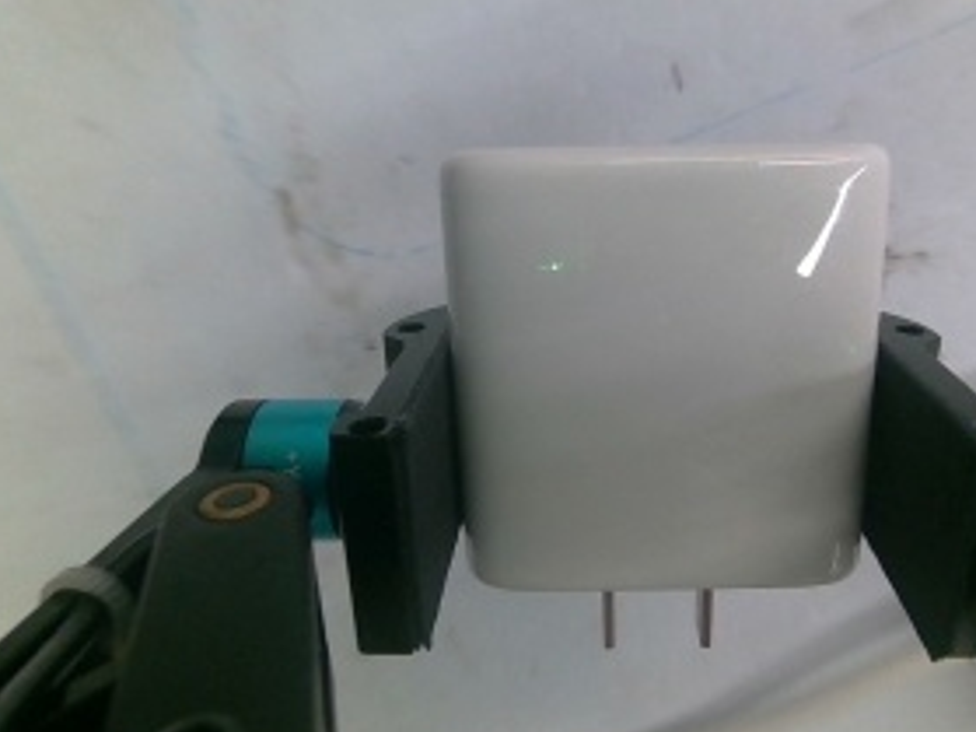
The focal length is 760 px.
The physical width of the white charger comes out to 4.8 centimeters.
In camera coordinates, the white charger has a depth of 8.4 centimeters.
